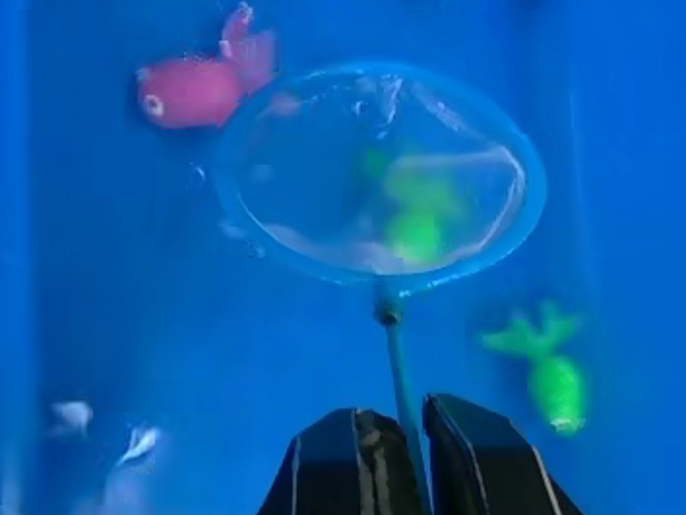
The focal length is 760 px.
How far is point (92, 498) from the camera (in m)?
0.161
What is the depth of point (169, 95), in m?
0.182
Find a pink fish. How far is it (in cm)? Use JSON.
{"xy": [188, 90], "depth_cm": 18.4}
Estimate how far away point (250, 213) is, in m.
0.172
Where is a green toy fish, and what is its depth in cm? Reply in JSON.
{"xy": [559, 388], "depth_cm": 22.0}
